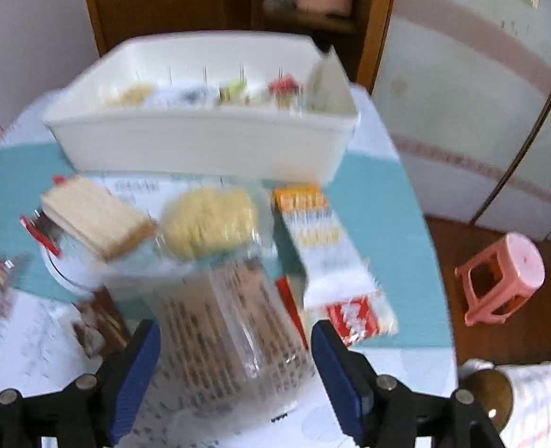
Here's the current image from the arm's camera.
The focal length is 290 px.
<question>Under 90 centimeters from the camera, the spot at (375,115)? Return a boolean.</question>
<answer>true</answer>
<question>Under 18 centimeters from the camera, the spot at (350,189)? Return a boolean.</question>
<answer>false</answer>
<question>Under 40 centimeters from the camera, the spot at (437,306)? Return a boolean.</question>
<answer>true</answer>
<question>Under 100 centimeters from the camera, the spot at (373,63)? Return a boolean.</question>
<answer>true</answer>
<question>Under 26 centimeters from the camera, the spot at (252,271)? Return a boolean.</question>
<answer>true</answer>
